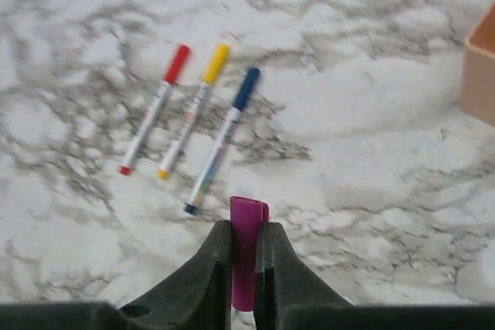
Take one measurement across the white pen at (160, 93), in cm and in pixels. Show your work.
Physical span ≈ 14.1 cm
Endpoints: (122, 172), (185, 45)
Span in pixels = √((185 − 122)² + (172 − 45)²) = 142 px
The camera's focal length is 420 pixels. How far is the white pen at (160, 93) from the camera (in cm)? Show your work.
Distance = focal length × physical span ÷ span in pixels = 420 × 14.1 ÷ 142 = 41.7 cm
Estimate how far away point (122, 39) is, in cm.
46.8
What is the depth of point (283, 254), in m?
0.11
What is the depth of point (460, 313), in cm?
3.5
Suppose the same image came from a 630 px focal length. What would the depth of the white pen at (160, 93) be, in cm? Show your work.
Distance = focal length × physical span ÷ span in pixels = 630 × 14.1 ÷ 142 = 62.6 cm
